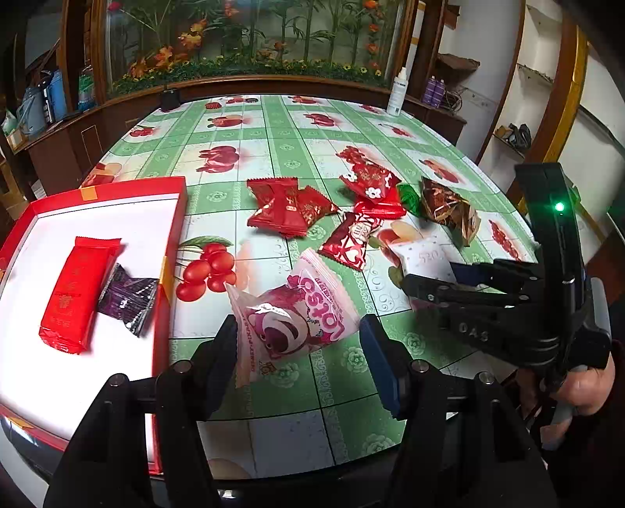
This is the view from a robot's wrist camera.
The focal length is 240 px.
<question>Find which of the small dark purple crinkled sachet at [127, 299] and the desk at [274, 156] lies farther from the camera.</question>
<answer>The desk.</answer>
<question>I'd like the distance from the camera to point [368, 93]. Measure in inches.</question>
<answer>Approx. 46.9 in.</answer>
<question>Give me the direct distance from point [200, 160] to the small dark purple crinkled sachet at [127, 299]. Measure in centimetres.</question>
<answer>Approx. 24.5 cm.</answer>
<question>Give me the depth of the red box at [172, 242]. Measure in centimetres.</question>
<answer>Approx. 17.9 cm.</answer>
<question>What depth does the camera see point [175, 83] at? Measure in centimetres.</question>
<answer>Approx. 91.1 cm.</answer>
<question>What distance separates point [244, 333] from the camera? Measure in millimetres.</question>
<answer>Approx. 104 mm.</answer>
